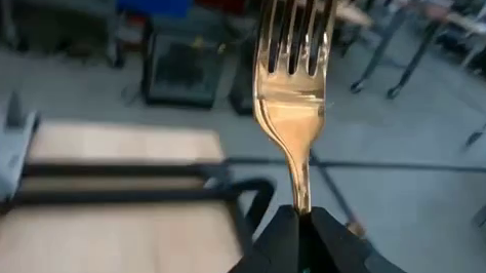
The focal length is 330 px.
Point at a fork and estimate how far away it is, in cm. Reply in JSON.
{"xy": [287, 82], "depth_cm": 11.2}
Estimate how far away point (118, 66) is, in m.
2.434
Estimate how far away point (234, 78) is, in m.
2.542
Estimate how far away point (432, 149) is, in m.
3.070
